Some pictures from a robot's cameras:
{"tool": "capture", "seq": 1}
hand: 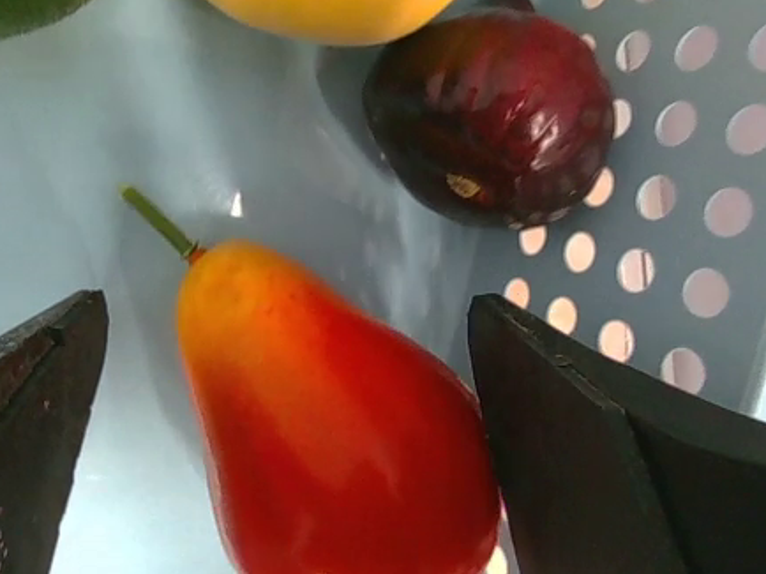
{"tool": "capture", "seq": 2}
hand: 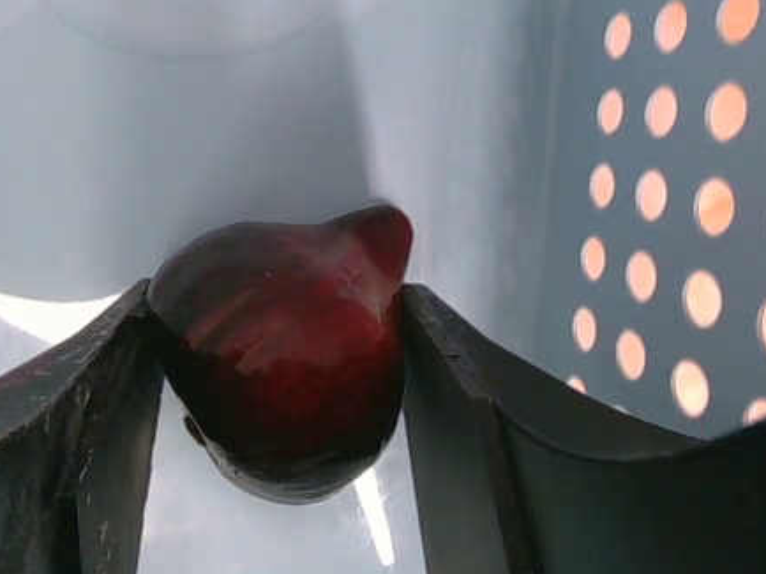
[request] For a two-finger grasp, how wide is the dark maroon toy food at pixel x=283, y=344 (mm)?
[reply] 41 mm
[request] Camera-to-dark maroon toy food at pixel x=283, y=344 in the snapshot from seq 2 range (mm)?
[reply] 112 mm
